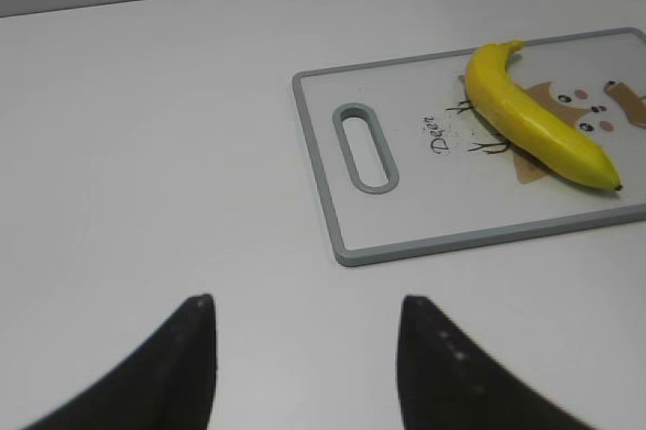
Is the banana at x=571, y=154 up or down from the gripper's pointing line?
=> down
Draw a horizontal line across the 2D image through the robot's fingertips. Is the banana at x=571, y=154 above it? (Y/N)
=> Y
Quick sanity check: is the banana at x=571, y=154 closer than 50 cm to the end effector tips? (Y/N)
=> Y
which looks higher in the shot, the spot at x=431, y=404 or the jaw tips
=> the jaw tips
